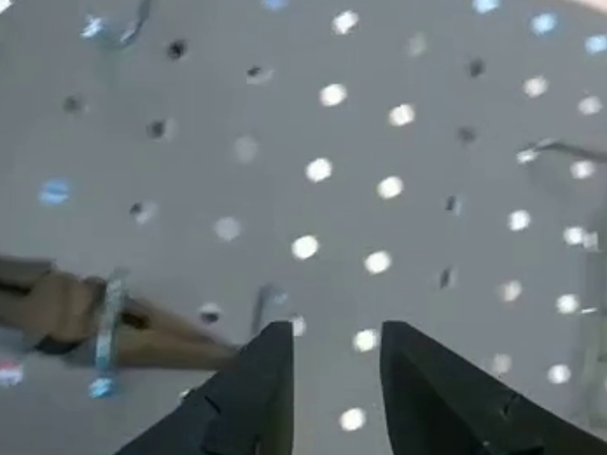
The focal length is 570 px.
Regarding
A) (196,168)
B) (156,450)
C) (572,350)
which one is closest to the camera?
(156,450)

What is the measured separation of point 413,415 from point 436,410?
0.41 inches

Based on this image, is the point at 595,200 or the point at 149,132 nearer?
the point at 149,132

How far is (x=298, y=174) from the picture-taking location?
7.51 inches

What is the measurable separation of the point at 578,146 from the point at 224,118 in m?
0.144

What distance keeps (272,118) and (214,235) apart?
0.145 feet

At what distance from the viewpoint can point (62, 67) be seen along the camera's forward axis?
168 millimetres

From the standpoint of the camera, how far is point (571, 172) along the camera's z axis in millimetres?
230

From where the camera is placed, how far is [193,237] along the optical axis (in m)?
0.177

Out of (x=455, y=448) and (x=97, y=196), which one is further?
(x=97, y=196)

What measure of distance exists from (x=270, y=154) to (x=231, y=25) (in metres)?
0.044

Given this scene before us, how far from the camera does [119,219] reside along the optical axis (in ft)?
0.557

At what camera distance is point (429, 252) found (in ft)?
0.675

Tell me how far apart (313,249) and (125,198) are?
6.2 centimetres

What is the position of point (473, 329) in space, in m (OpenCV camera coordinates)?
(0.063, 0.038, 0.210)

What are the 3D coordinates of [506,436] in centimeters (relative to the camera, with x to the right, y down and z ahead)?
(2.3, 2.4, 6.3)

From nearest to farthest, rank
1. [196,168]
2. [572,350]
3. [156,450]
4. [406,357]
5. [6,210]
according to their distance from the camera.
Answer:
[156,450] < [406,357] < [6,210] < [196,168] < [572,350]

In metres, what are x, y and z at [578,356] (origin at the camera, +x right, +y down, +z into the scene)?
(0.109, 0.051, 0.225)

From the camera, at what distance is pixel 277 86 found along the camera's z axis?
0.192 metres

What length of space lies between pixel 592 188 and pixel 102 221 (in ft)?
0.619

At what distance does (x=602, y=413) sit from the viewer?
224 mm

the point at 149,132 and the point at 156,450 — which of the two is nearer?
the point at 156,450

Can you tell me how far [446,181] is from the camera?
21.1 cm
